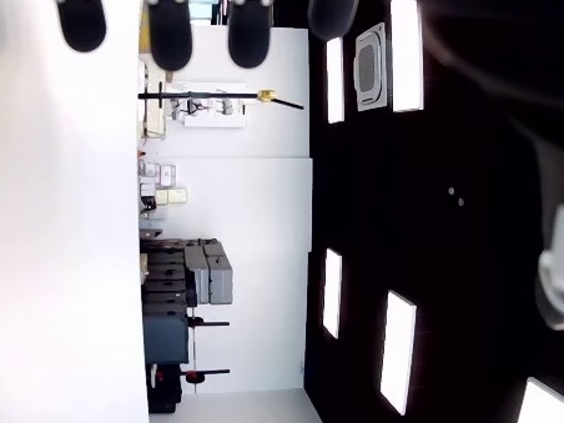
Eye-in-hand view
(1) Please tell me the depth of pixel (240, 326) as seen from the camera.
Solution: 224.9 in
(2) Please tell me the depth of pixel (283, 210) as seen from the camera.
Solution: 222.4 in
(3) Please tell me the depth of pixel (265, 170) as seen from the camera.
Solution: 218.0 in
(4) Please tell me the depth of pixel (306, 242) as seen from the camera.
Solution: 226.8 in
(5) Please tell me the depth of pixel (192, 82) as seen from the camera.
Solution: 206.8 in
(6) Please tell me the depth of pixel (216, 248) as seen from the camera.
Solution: 209.6 in
